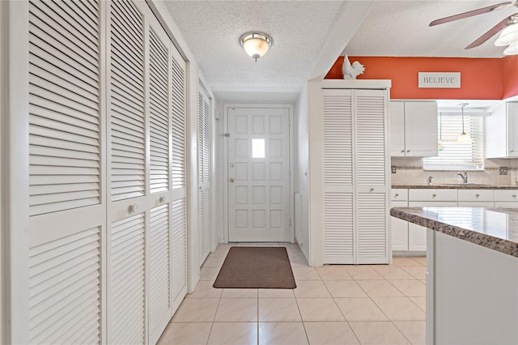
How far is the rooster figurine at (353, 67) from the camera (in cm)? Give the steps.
Opposite edges: (346, 54), (346, 79)
Real size ≈ 30.6 cm
Size in the image = 79 - 54 = 25 px
Focal length ≈ 260 px
Depth = focal length * real size / size in the image = 260 * 30.6 / 25 = 318.2 cm
